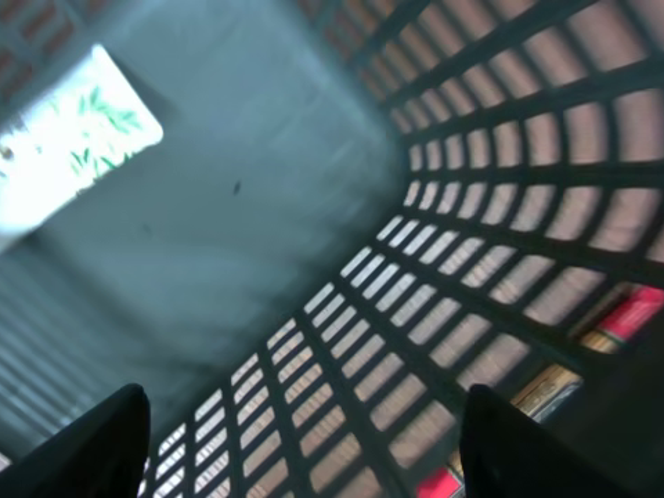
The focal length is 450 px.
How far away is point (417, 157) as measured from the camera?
321 mm

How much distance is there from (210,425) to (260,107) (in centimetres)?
21.8

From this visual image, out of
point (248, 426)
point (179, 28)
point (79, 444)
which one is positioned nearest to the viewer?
point (79, 444)

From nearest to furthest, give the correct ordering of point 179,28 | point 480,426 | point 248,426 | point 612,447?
point 480,426, point 612,447, point 248,426, point 179,28

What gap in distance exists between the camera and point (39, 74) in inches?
10.44

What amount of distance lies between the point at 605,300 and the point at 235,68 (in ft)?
0.846

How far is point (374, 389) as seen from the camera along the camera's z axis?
208 millimetres

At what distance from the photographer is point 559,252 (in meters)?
0.189

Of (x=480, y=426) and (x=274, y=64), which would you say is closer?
(x=480, y=426)

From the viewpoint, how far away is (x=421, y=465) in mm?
161

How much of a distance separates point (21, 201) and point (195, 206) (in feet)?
0.357

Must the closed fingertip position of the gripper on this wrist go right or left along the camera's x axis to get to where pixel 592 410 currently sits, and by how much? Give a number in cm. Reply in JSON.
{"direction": "right", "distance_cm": 8.4}

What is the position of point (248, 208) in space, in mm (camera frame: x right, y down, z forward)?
(-61, -30, 322)

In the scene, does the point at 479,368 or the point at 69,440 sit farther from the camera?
the point at 479,368

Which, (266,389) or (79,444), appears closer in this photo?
(79,444)

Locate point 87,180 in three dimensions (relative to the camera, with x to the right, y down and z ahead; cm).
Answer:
(-15.8, -4.4, 27.9)

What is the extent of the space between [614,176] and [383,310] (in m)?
0.124

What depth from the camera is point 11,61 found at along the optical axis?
24.1 centimetres

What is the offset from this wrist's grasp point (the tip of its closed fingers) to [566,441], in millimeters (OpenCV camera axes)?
(75, 22, 39)

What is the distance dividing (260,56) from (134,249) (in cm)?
16.2

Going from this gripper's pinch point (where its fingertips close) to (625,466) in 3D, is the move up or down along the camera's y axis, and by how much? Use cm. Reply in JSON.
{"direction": "down", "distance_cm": 2.2}

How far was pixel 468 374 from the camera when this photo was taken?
177mm

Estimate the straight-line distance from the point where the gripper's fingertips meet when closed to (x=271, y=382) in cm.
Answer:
19.0

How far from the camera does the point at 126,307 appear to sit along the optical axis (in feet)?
1.035

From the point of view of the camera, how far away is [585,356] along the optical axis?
15.0 centimetres

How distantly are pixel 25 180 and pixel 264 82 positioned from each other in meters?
0.167

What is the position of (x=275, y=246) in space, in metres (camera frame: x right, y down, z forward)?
(-0.042, -0.002, 0.330)
